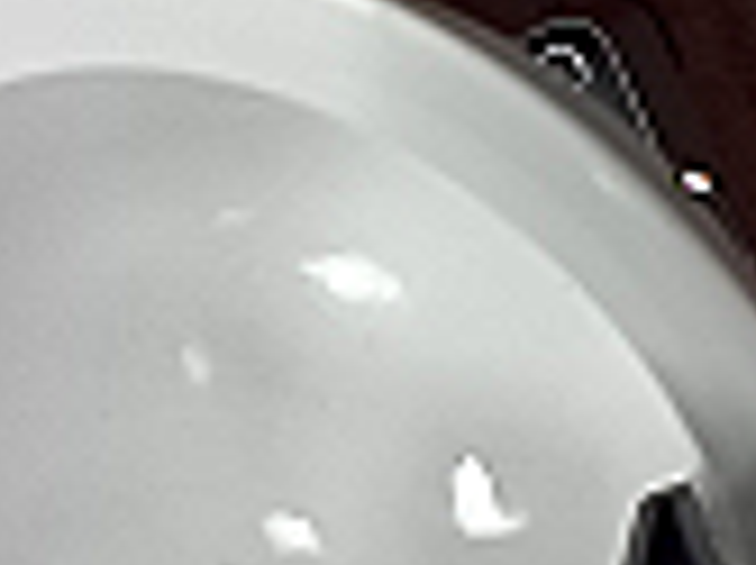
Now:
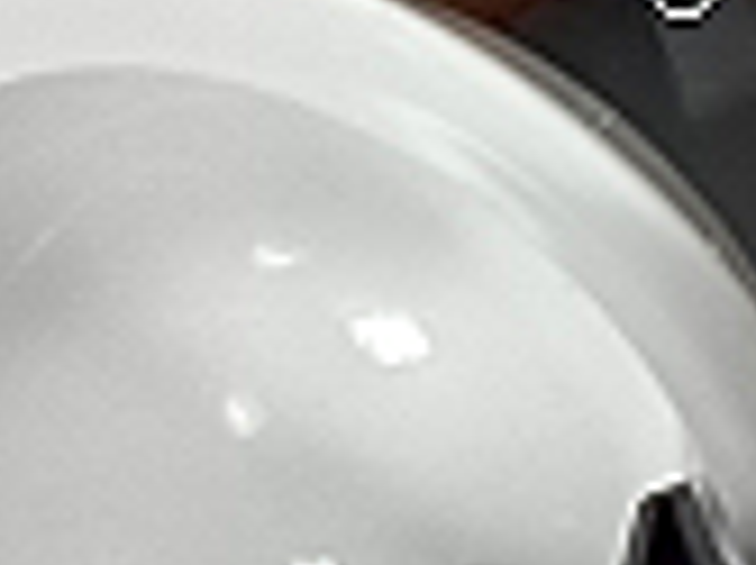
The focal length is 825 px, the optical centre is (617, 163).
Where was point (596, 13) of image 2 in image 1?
hidden
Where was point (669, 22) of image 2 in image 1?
hidden
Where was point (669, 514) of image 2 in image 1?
on the gripper
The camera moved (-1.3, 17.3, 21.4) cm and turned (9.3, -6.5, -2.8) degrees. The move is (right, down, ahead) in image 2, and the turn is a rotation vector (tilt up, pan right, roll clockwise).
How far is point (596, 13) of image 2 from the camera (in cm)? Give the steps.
Same point in image 1: hidden, so can't triangulate
Depth by eye ≈ 60.3 cm
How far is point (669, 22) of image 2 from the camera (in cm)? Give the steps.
Same point in image 1: hidden, so can't triangulate
Depth by eye ≈ 57.4 cm
